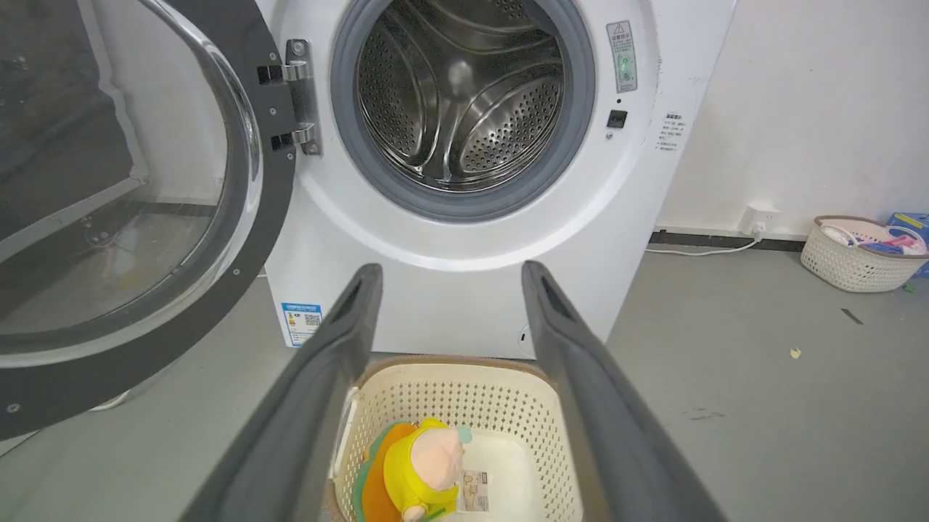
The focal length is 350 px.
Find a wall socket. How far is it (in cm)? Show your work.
Pixel: (759, 214)
Edges: (751, 235), (766, 204)
Span in pixels = √((766 − 751)² + (235 − 204)²) = 34 px
Physical span ≈ 10.4 cm
Depth = focal length × physical span ÷ span in pixels = 350 × 10.4 ÷ 34 = 107.1 cm
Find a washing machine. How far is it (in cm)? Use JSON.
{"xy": [427, 140], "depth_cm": 84.3}
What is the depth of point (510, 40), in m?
0.68
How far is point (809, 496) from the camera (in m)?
0.51
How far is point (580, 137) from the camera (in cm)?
47.3
